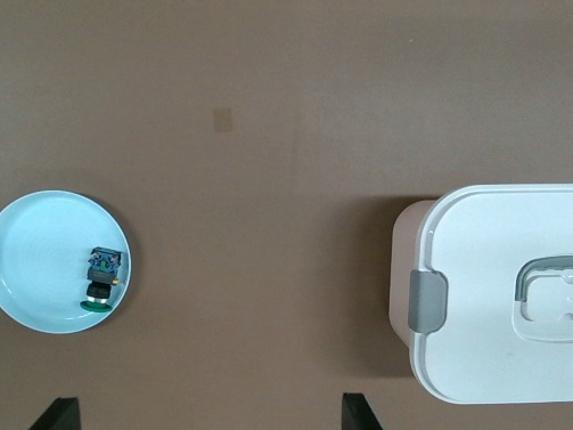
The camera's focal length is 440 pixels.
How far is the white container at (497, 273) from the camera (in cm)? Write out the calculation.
Actual size ≈ 23.1 cm
Opposite edges: (496, 186), (496, 402)
Size in the image = 402 - 186 = 216 px
Distance = focal length × actual size / size in the image = 440 × 23.1 / 216 = 47.1 cm
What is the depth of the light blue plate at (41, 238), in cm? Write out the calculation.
Actual size ≈ 18.3 cm
Opposite edges: (56, 191), (56, 332)
Size in the image = 332 - 191 = 141 px
Distance = focal length × actual size / size in the image = 440 × 18.3 / 141 = 57.1 cm
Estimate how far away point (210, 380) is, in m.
0.607
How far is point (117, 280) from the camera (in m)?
0.558
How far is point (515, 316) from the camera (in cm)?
45.7
